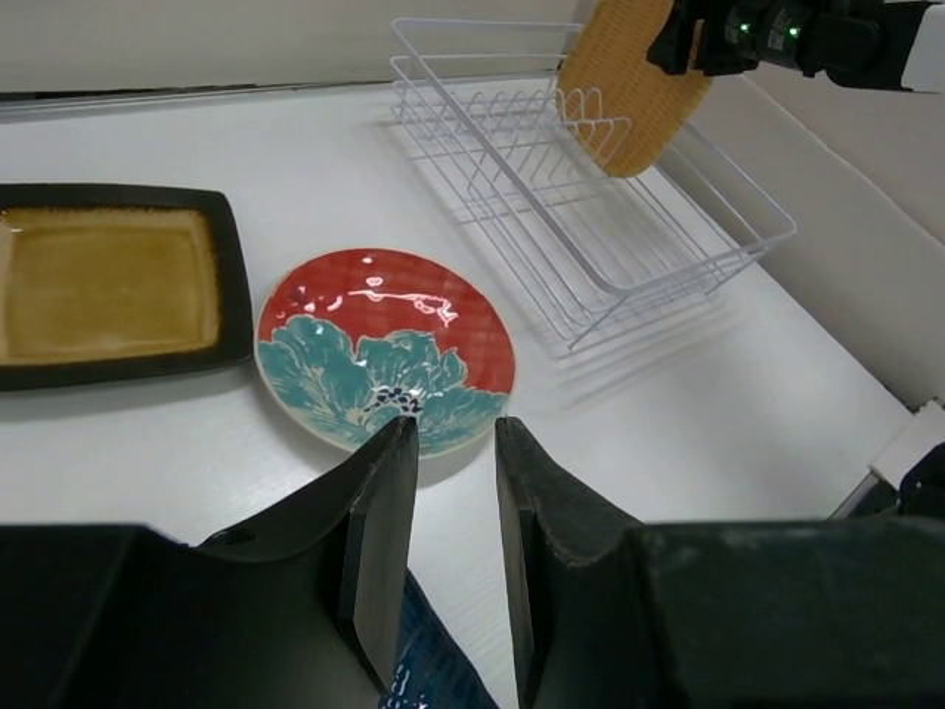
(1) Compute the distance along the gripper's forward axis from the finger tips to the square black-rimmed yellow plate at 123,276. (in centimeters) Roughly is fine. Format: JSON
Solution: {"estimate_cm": 26}
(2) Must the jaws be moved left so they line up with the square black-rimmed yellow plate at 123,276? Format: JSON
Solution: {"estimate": true}
